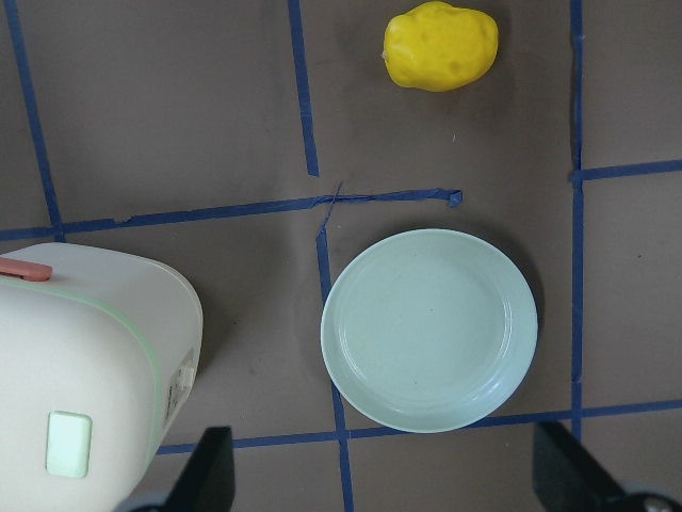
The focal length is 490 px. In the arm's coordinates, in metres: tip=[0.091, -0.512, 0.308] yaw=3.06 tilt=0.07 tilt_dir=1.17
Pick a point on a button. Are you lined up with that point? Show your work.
Button: pixel (69, 429)
Going straight down, the gripper lands at: (364, 269)
Offset right in the picture ≈ -0.184 m
Offset up in the picture ≈ -0.065 m
Picture right, in the arm's axes = (cos(yaw), sin(yaw)) = (cos(3.06), sin(3.06)) = (-0.997, 0.082)
Picture up, in the arm's axes = (-sin(yaw), cos(yaw)) = (-0.082, -0.997)
Move = offset right · picture right + offset up · picture up = -0.184 · (-0.997, 0.082) + (-0.065) · (-0.082, -0.997) = (0.189, 0.050) m
Target = tip + move = (0.091, -0.512) + (0.189, 0.050) = (0.280, -0.462) m
Distance to move = √(0.189² + 0.050²) = 0.196 m
Lined up (within 0.02 m)? 0.196 ≥ 0.02, so no
